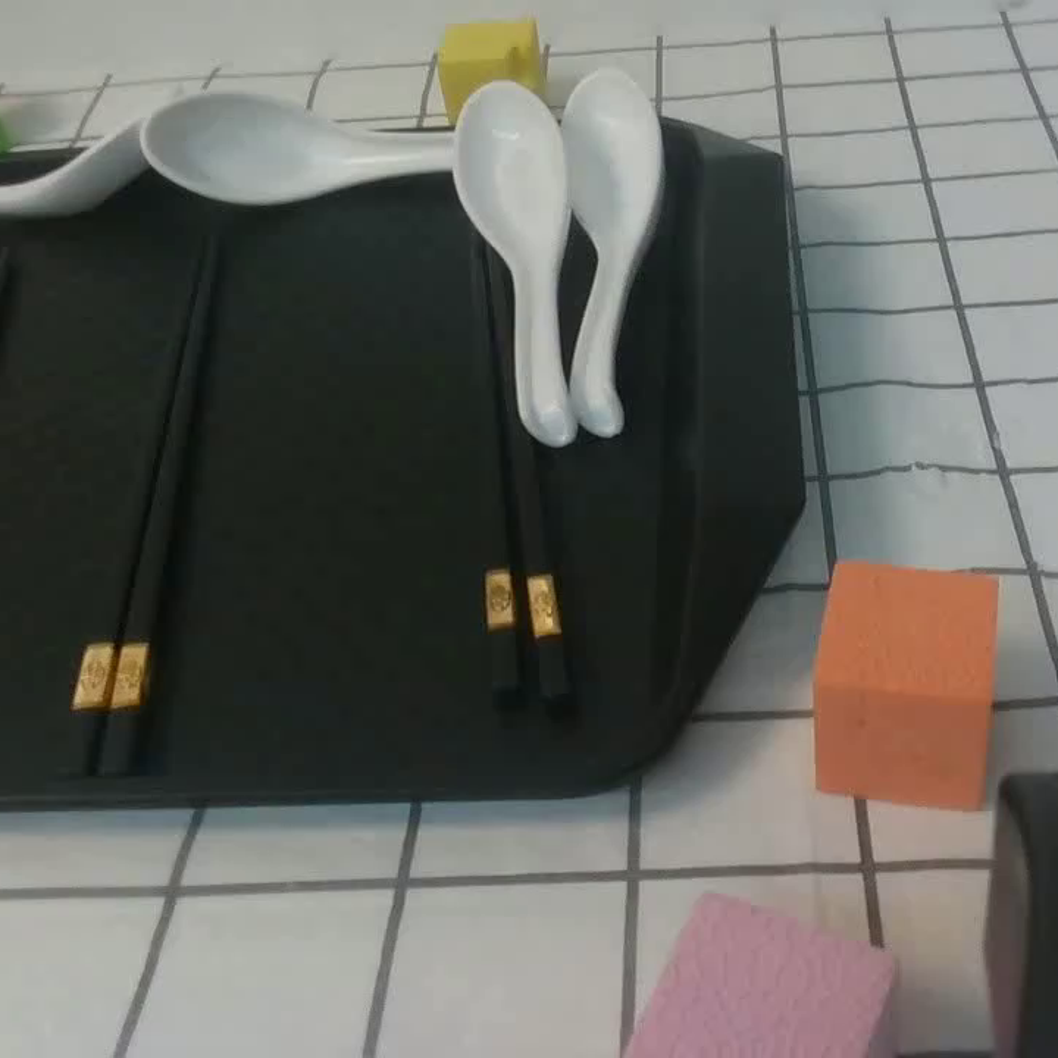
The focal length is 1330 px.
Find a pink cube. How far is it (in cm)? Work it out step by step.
Pixel: (758, 986)
Edge pixels: (659, 975), (895, 975)
Apparent size = 895 - 659 = 236 px
Actual size ≈ 4.0 cm
Distance = focal length · actual size / apparent size = 1330 · 4.0 / 236 = 22.5 cm
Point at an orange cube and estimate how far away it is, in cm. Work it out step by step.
Pixel: (905, 681)
Edge pixels: (893, 803), (916, 569)
Apparent size = √((916 - 893)² + (803 - 569)²) = 235 px
Actual size ≈ 5.0 cm
Distance = focal length · actual size / apparent size = 1330 · 5.0 / 235 = 28.3 cm
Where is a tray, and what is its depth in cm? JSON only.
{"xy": [341, 487], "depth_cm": 38.2}
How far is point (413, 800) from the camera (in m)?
0.295
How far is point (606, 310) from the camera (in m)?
0.397
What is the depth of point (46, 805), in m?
0.305
